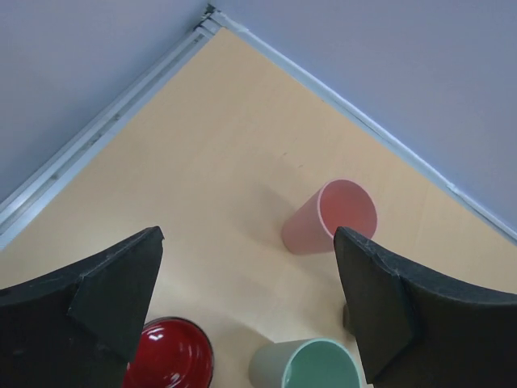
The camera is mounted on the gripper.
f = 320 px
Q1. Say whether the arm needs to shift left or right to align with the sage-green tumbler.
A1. right

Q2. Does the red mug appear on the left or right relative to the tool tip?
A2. left

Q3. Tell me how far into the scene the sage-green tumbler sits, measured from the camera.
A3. 0.354 m

